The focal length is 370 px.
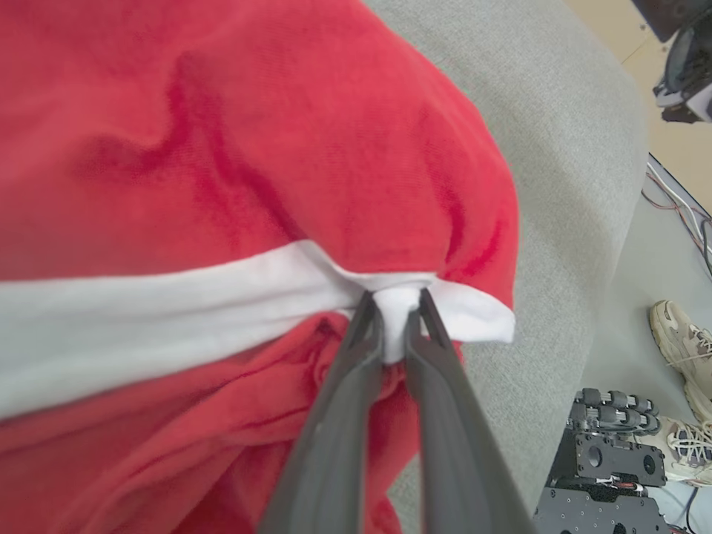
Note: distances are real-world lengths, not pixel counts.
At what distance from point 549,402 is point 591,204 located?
15.5cm

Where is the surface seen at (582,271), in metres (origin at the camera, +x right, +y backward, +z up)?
(0.148, -0.226, -0.003)

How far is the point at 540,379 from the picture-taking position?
0.187 metres

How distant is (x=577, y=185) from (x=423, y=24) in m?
0.165

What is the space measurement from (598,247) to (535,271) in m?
0.072

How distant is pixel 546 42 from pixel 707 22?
0.873 feet

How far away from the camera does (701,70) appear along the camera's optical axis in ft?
0.356

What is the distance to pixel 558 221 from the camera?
0.234 meters

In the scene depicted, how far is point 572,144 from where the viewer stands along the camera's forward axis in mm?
272

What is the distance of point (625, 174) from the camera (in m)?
0.284

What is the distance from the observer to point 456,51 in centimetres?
25.8

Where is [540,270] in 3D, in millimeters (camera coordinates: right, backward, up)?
(111, -212, -2)

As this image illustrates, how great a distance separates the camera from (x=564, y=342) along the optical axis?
0.200m

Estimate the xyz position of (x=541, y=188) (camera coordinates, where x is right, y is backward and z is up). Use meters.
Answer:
(0.127, -0.239, 0.054)

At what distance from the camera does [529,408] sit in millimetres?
179

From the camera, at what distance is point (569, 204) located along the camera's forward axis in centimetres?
24.5
